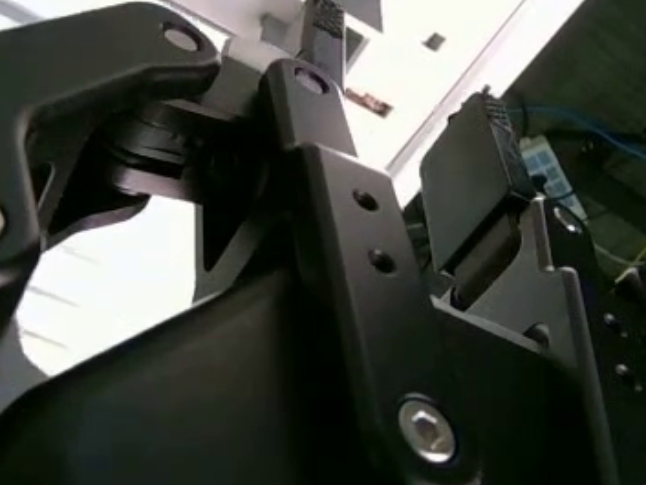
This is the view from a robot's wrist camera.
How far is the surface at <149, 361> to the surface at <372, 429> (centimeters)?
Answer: 2.2 cm.
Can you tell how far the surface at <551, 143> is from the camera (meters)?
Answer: 1.329 m.
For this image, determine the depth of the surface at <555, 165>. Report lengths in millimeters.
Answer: 1357 mm.
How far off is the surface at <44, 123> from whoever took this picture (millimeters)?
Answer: 84 mm.
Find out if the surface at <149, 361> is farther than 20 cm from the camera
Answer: No.
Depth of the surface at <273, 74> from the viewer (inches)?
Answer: 4.6 in.
